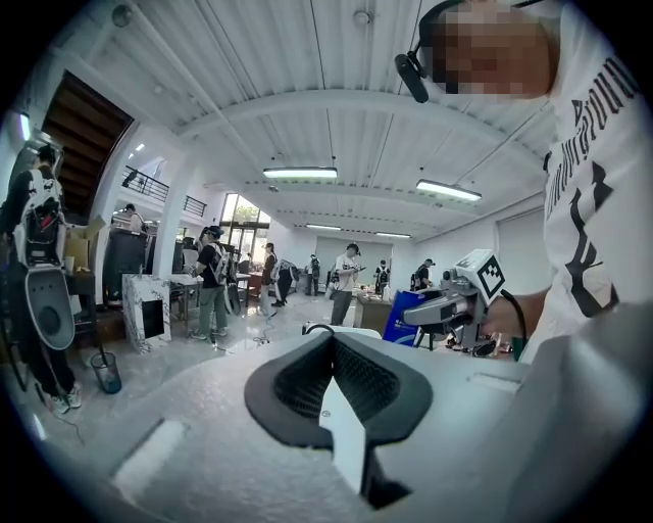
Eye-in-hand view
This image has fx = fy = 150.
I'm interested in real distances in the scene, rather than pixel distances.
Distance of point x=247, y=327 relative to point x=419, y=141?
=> 3.839m
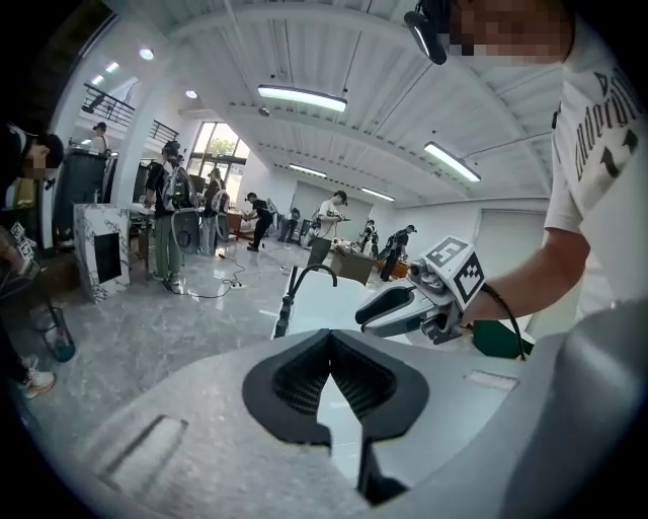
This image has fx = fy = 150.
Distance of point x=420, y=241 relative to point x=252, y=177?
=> 5.995m
